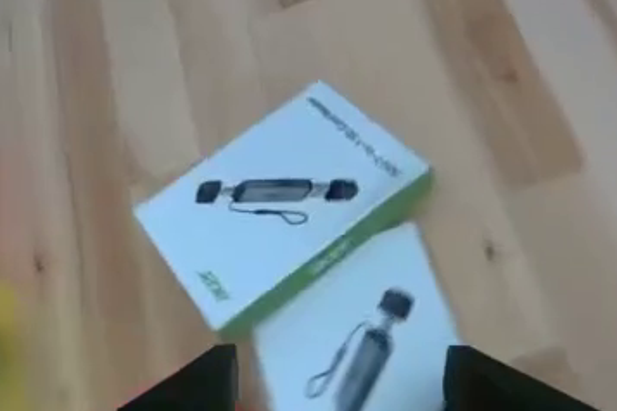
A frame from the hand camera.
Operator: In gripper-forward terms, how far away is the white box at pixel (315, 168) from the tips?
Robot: Roughly 6.3 inches ahead of the tips.
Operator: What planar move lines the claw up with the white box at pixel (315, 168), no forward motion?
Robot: Roughly 0.0 inches to the left and 0.5 inches up.
